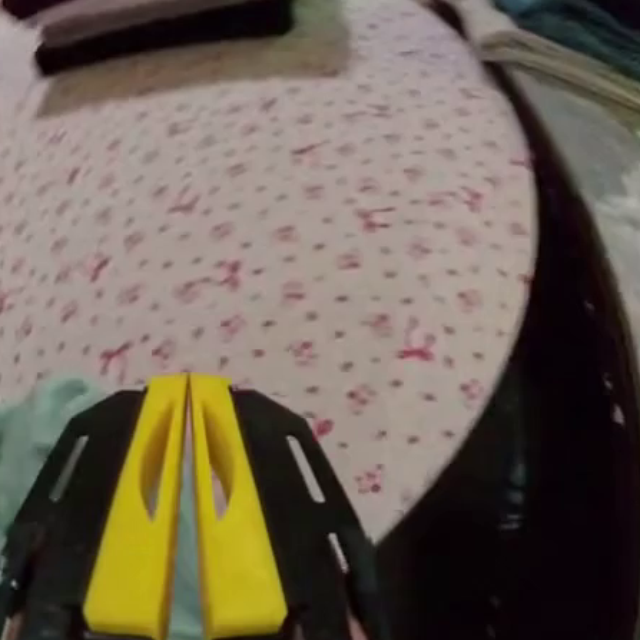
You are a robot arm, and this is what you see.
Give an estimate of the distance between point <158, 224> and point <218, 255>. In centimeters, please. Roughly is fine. 7 centimeters
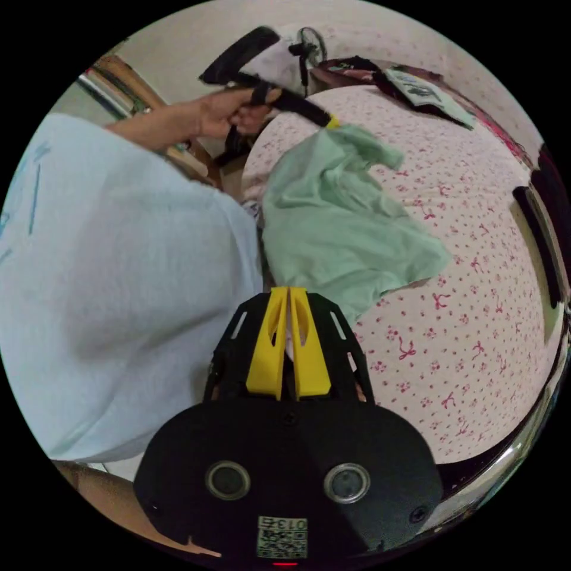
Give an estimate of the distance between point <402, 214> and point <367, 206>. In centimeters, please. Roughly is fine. 6 centimeters
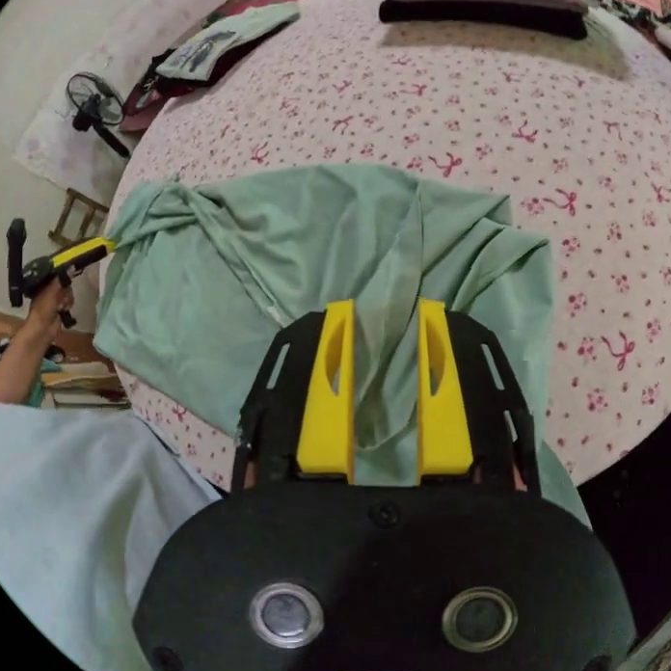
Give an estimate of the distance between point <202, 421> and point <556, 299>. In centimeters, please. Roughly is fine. 36 centimeters
